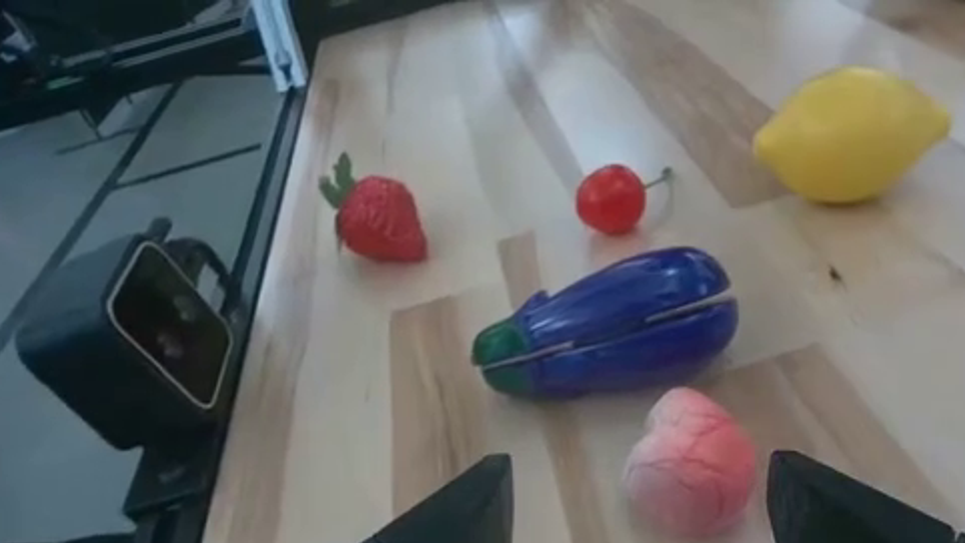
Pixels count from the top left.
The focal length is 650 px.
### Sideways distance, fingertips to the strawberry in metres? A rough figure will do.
left by 0.09 meters

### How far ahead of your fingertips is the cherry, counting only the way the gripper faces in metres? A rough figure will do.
approximately 0.14 meters

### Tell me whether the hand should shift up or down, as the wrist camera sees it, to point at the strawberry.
up

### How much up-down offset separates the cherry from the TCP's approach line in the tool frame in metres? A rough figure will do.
up by 0.03 meters

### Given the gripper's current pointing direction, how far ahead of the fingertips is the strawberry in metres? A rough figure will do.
approximately 0.15 meters

